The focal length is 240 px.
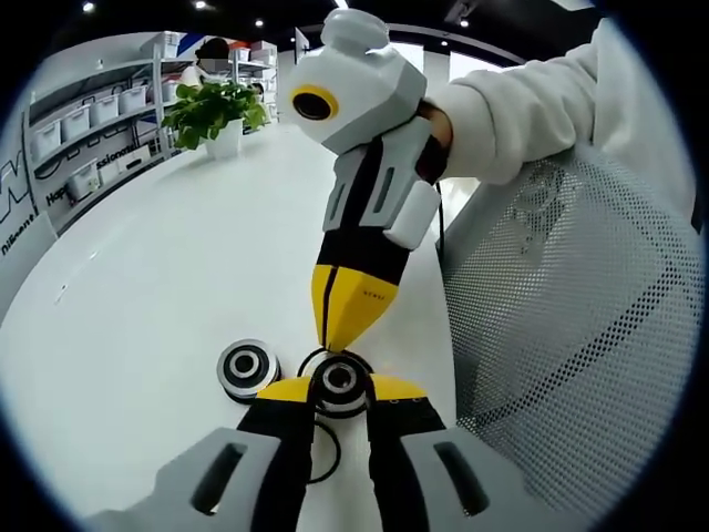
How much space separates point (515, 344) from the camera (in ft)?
0.51

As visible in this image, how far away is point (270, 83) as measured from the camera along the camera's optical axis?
3.17 meters

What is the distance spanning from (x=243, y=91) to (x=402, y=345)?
0.82 metres

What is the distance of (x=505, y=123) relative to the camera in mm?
129

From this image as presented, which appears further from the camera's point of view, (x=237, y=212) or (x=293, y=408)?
(x=237, y=212)

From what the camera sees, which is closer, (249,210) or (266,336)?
(266,336)

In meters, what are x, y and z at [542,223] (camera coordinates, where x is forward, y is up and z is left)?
(0.155, 0.042, -0.174)

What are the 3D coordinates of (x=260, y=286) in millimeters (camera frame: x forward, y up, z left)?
(208, -15, 82)

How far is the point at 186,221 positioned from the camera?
31.2 cm

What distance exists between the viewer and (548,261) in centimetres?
14.3

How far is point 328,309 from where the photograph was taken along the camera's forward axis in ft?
0.40

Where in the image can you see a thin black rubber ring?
(307, 359)

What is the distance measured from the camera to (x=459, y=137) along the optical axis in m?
0.14

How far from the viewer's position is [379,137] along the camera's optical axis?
12.4 cm

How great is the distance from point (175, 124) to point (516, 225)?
87.8 cm

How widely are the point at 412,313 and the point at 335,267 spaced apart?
0.09 metres

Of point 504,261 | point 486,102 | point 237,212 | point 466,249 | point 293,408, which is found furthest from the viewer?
point 237,212

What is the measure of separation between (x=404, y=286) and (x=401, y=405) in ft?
0.46
